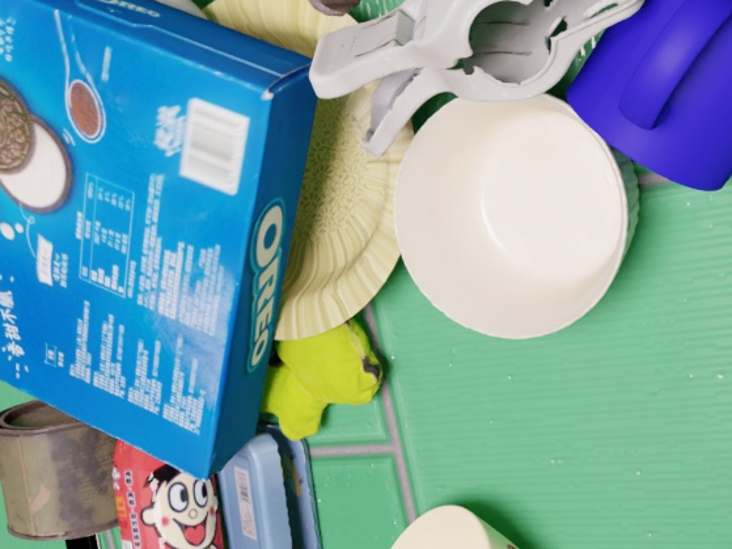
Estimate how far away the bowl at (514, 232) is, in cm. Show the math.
Opposite edges: (392, 216), (635, 216)
Physical span ≈ 11.5 cm
Span in pixels = 635 - 392 = 243 px
Focal length ≈ 1200 px
Depth = focal length * physical span / span in pixels = 1200 * 11.5 / 243 = 56.8 cm
